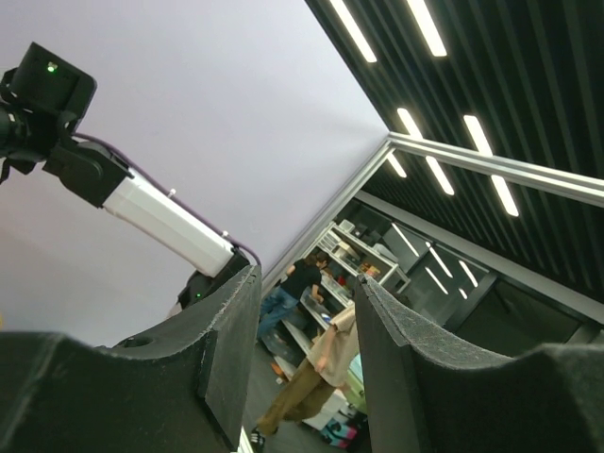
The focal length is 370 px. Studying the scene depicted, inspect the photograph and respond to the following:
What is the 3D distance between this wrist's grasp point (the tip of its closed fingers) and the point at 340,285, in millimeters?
4951

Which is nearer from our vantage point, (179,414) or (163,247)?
(179,414)

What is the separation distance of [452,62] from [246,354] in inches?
106.83

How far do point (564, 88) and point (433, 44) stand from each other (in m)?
0.81

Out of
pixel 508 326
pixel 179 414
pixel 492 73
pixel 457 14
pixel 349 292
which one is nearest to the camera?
pixel 179 414

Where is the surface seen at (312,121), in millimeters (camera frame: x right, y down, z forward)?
(12, -262, 889)

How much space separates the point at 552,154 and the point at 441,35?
105.6 cm

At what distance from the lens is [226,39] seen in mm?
732

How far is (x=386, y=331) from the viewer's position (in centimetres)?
8.7

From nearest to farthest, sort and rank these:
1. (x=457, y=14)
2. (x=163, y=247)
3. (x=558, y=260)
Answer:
(x=163, y=247), (x=457, y=14), (x=558, y=260)

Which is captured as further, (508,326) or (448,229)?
(448,229)

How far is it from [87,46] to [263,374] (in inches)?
149.44

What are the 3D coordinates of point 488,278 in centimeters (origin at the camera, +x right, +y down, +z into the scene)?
(212.9, 57.7, 431.9)

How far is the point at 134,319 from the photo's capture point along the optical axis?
859 mm

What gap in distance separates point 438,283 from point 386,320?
4.89 metres

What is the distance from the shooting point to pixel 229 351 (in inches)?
3.76

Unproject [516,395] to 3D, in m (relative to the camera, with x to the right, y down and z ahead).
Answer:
(0.022, 0.018, 0.039)

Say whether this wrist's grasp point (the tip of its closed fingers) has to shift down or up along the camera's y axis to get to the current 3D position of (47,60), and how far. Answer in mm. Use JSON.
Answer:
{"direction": "up", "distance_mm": 197}

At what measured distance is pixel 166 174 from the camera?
77.1cm

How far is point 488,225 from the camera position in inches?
157.03

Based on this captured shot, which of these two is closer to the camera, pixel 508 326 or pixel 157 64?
pixel 157 64

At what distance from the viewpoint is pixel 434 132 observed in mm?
3333

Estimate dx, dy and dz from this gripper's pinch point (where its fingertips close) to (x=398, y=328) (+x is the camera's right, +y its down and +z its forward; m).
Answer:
(0.022, 0.005, -0.063)

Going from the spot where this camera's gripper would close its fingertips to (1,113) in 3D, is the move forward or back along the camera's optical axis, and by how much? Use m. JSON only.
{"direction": "forward", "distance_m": 0.208}

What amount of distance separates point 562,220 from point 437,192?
1480mm

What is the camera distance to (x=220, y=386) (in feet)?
0.28

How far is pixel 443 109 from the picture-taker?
2.90m
